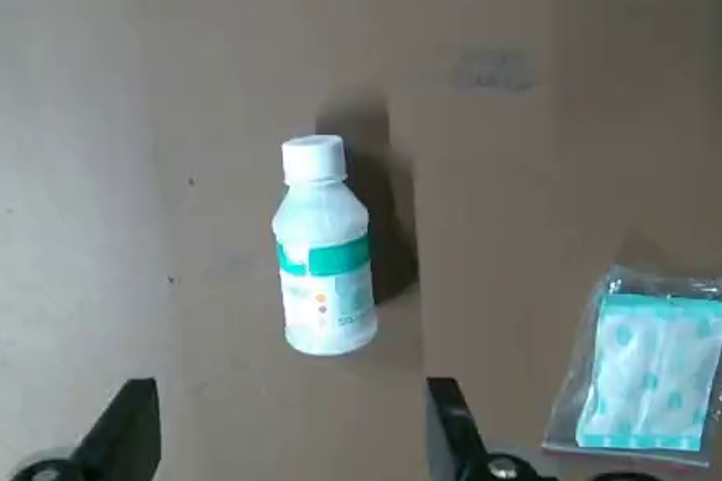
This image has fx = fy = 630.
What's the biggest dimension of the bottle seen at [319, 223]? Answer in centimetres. ~10.3 centimetres
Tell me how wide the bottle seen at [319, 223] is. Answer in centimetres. ~4.1 centimetres
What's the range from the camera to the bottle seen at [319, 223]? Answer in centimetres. ~28.5 centimetres
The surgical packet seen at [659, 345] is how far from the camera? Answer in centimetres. ~32.8 centimetres
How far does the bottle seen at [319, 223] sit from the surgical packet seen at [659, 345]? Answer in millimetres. ~195 millimetres
